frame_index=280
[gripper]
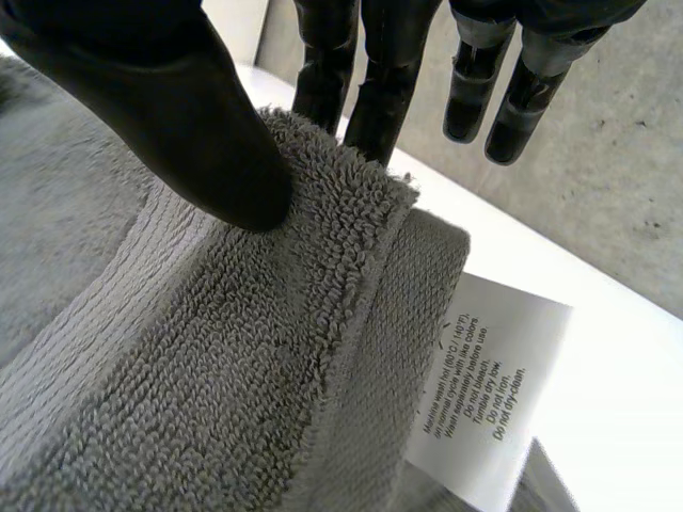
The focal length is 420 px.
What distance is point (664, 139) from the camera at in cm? 46.4 centimetres.
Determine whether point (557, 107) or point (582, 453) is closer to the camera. Point (582, 453).
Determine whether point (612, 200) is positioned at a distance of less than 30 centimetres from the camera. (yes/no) No.
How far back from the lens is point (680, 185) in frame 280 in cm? 46.1 centimetres.
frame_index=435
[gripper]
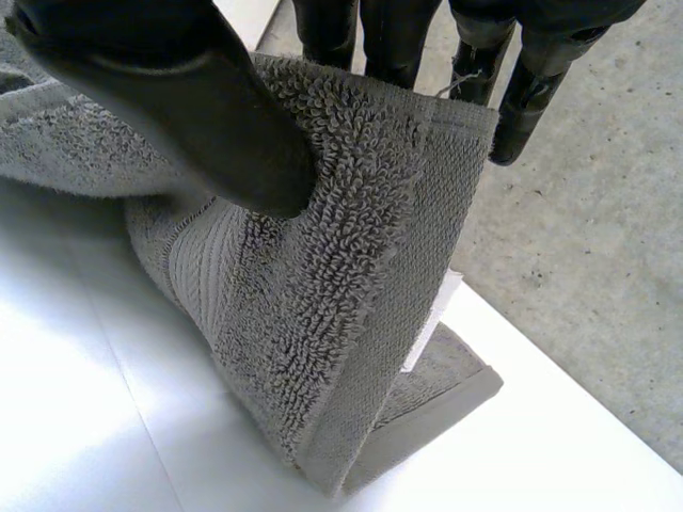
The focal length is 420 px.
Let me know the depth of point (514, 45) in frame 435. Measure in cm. 62.4 centimetres.
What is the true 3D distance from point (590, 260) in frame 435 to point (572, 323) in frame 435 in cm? 8.7 centimetres.
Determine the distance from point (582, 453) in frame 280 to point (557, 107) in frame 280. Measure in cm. 42.3 centimetres.
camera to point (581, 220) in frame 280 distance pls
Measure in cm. 53.3 centimetres.
